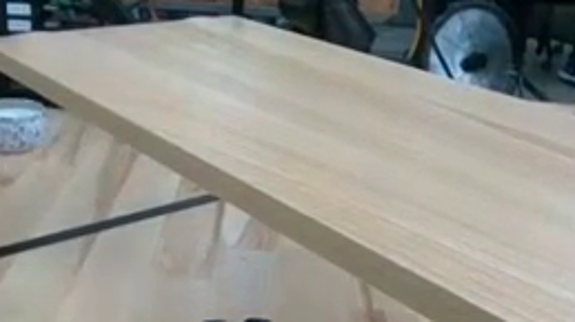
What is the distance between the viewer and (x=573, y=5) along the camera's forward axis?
385.4cm

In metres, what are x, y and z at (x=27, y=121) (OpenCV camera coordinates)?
(-0.243, -0.038, 0.660)

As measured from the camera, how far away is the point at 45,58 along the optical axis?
38.9cm

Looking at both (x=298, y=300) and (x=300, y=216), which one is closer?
(x=300, y=216)

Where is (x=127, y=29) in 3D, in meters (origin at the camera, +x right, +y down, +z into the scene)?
(-0.105, -0.085, 0.473)

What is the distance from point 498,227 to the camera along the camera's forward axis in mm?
241

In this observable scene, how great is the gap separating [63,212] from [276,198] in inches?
13.31

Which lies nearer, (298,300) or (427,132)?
(427,132)

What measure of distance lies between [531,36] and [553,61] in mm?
175

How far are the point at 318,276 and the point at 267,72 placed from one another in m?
0.160

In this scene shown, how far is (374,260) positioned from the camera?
0.219 meters

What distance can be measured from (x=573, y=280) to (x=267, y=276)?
11.38 inches

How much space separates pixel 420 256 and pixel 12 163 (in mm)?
489

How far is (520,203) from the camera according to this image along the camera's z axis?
26.3 centimetres

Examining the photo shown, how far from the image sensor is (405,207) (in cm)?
24.9

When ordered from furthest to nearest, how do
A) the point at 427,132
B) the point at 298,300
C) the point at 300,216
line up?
the point at 298,300 → the point at 427,132 → the point at 300,216

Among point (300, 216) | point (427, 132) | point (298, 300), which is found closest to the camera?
point (300, 216)

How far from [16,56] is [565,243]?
29.2 cm

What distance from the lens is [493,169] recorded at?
0.292 meters

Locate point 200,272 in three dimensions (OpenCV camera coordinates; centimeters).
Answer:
(-5.9, 7.4, 48.0)

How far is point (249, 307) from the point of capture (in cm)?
44.5

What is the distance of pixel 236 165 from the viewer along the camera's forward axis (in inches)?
10.59
